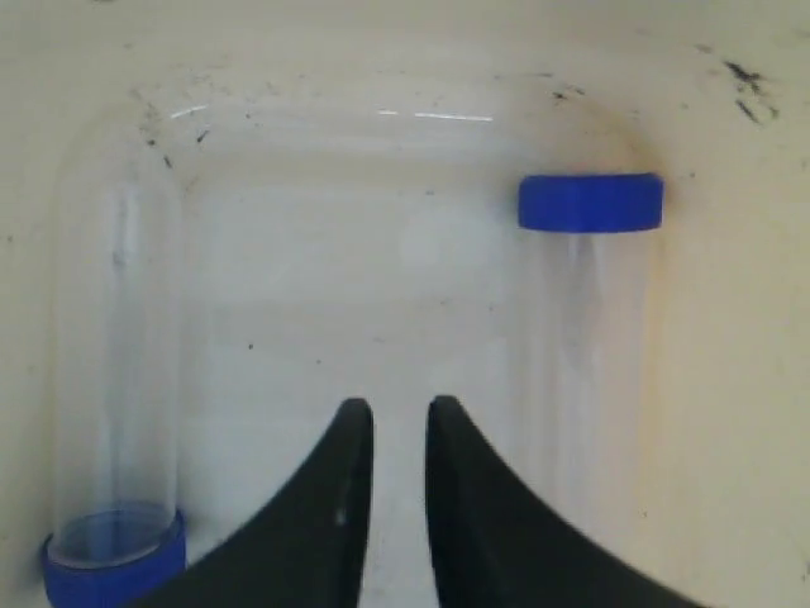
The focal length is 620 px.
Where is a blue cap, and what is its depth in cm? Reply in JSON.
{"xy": [554, 203], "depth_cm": 15.2}
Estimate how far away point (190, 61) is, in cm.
15.2
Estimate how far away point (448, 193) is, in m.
0.172
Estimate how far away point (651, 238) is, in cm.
16.4
